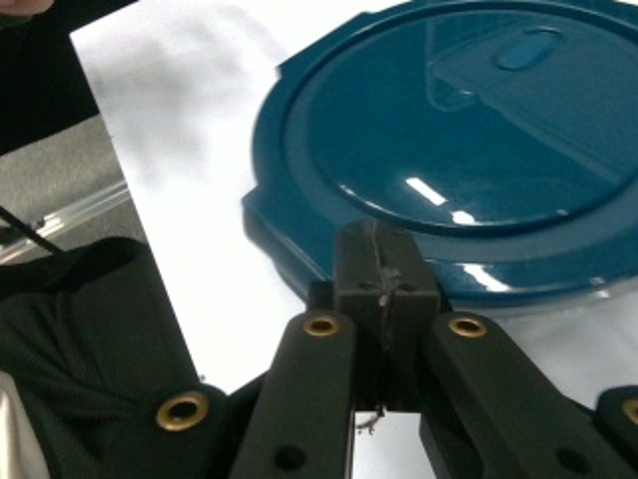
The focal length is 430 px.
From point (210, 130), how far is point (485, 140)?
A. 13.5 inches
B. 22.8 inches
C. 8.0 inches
C. 8.0 inches
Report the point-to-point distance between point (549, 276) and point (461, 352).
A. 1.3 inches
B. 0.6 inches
A. 1.3 inches
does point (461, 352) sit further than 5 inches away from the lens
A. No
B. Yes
A. No
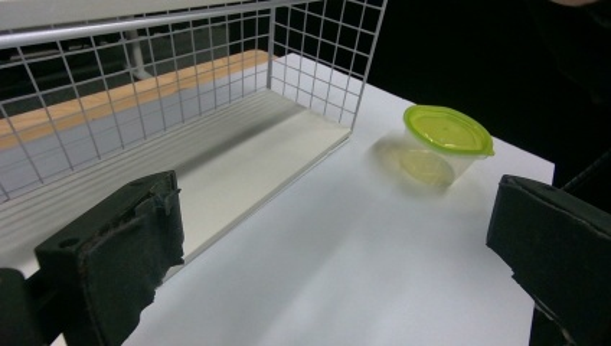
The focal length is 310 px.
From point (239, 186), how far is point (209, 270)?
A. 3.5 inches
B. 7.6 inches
A. 3.5 inches
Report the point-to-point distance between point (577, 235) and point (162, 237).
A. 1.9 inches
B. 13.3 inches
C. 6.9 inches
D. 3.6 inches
D. 3.6 inches
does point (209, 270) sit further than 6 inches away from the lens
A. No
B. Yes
B. Yes
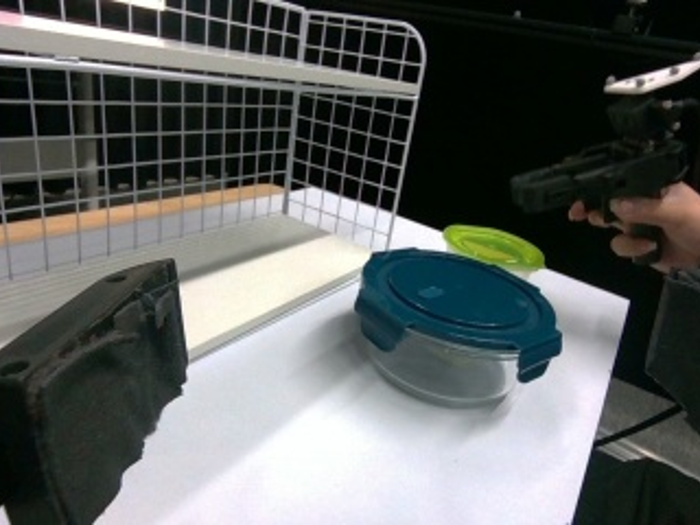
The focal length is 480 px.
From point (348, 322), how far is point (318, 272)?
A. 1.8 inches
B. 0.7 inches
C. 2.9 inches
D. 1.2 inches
C. 2.9 inches
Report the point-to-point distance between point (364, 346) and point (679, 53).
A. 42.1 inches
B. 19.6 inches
A. 42.1 inches
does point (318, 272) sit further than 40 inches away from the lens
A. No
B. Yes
A. No
